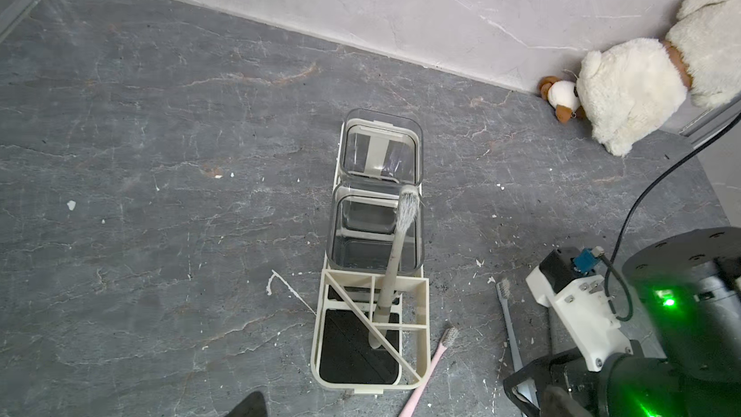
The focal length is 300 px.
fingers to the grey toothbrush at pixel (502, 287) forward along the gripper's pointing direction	9 inches
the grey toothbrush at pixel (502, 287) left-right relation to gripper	right
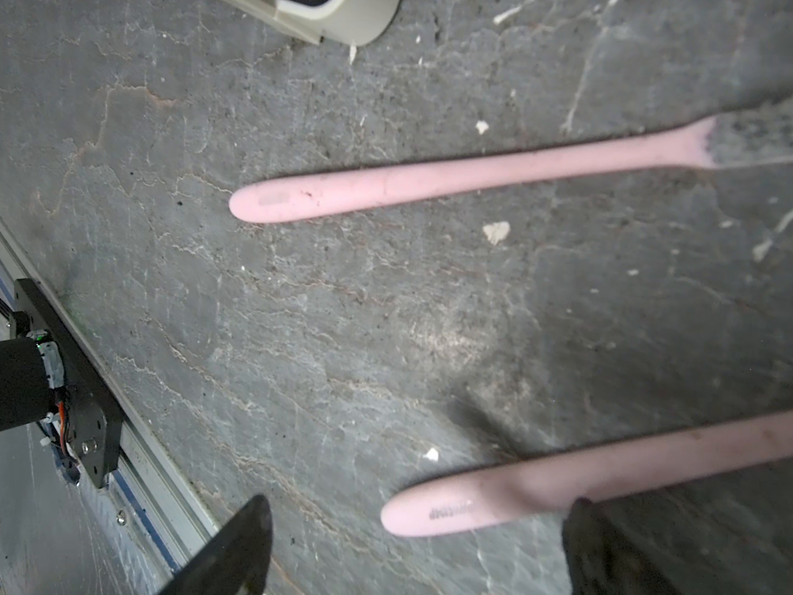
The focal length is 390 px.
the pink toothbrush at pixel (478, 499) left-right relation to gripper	right
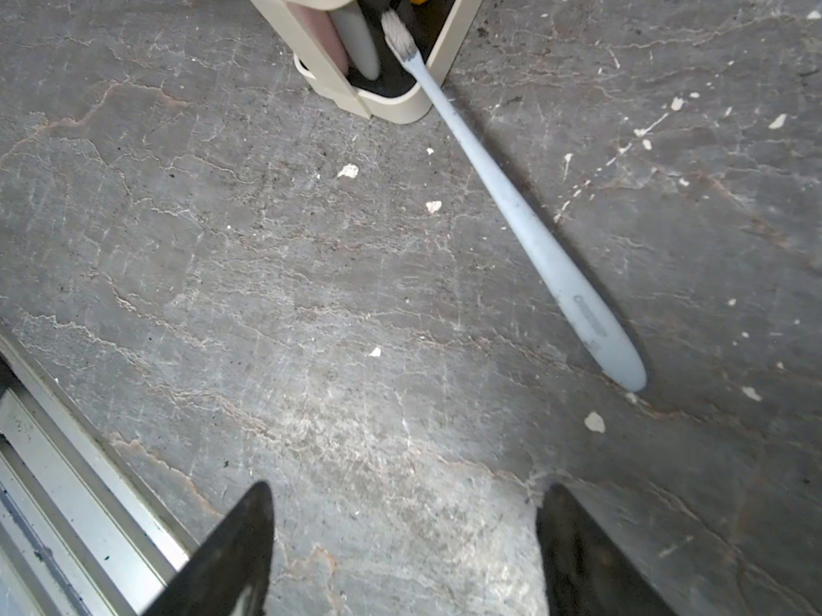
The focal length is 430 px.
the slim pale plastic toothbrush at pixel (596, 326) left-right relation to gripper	right
